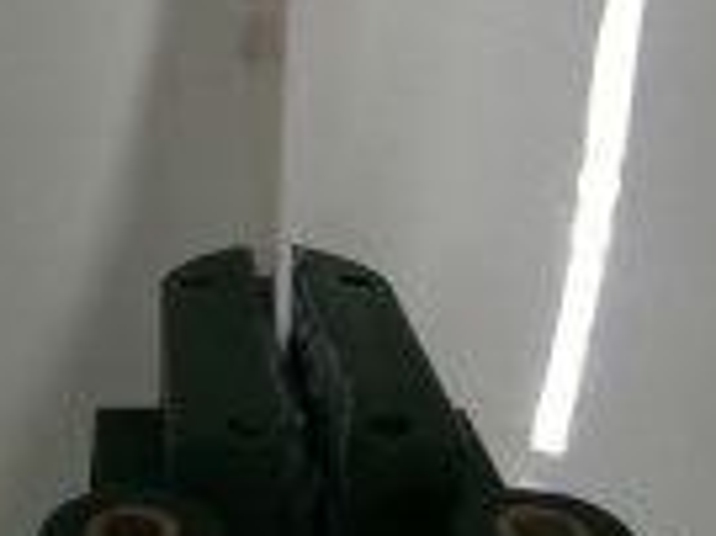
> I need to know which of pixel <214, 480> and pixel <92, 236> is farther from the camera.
Pixel <92, 236>
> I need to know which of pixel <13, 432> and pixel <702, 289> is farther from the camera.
Pixel <702, 289>
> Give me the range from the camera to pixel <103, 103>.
19.8 centimetres
